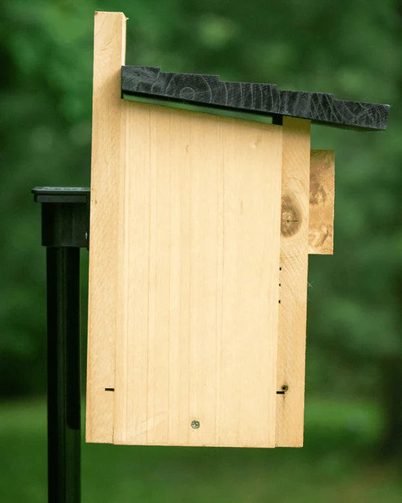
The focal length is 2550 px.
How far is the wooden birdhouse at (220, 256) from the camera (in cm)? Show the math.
Edges: (122, 13), (122, 445)
Actual size ~ 32.6 cm
Size in the image = 445 - 13 = 432 px
Depth = focal length * actual size / size in the image = 2550 * 32.6 / 432 = 192.4 cm
